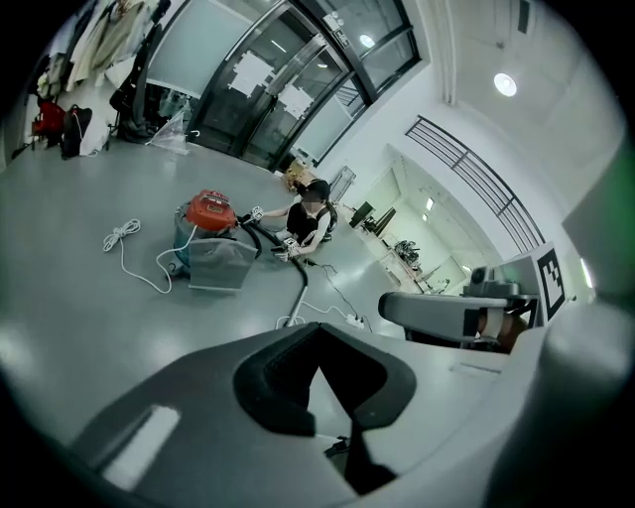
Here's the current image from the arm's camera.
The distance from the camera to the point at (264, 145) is 2.285 meters.
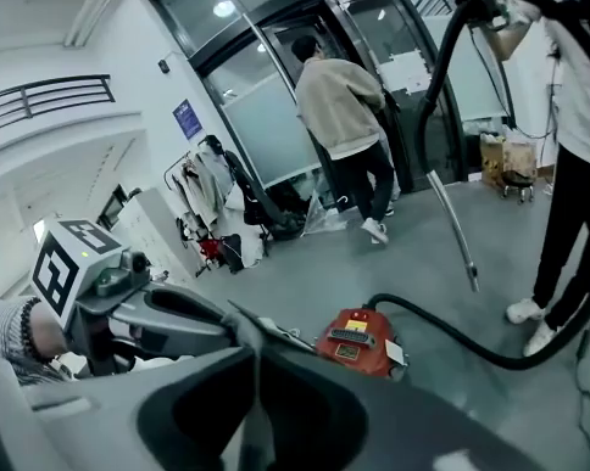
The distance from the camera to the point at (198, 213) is 2.012 meters.
